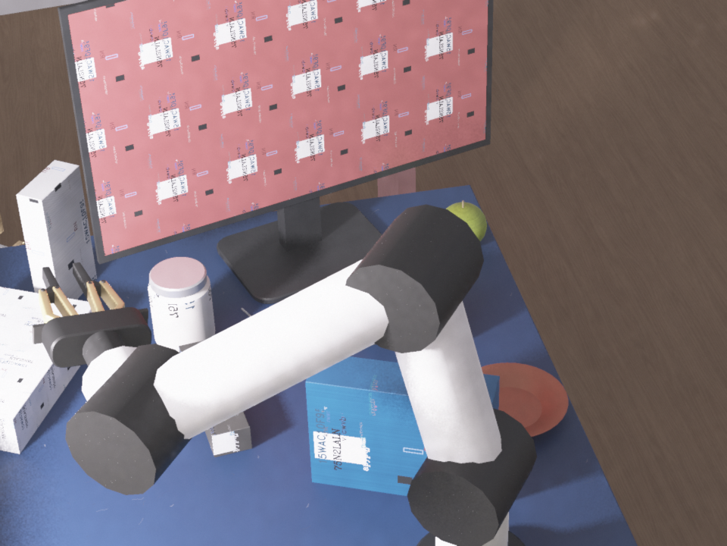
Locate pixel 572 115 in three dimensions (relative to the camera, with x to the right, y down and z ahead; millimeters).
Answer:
(520, -391, 3966)

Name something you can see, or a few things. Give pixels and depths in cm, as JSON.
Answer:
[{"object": "monitor", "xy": [266, 120], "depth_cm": 209.3}, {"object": "jar", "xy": [180, 302], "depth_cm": 202.4}]

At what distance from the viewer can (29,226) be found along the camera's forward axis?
2.079m

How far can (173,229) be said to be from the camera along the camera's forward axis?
2.114 metres

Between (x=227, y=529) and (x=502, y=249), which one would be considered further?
(x=502, y=249)

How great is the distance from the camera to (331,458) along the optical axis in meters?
1.847

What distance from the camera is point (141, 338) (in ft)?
5.403

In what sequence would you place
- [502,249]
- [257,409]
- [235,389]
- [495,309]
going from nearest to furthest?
[235,389]
[257,409]
[495,309]
[502,249]

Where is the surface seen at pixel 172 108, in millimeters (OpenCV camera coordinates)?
(-242, -207, 2015)

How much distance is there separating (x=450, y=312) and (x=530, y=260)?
78.54 inches

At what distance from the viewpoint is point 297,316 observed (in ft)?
4.915

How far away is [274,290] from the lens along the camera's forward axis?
2167mm

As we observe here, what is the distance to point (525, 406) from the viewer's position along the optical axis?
1970 millimetres

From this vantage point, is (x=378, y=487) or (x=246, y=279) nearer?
(x=378, y=487)

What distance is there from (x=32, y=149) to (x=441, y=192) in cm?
181.0

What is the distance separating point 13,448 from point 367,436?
44.6 cm

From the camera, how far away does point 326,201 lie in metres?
3.688

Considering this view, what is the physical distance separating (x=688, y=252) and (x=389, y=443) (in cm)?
182.4
